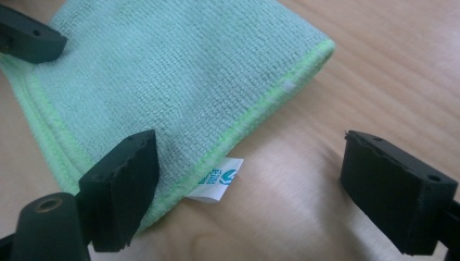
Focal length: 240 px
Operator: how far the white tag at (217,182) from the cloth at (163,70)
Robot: approximately 5.2 centimetres
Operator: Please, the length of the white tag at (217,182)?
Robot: approximately 2.6 centimetres
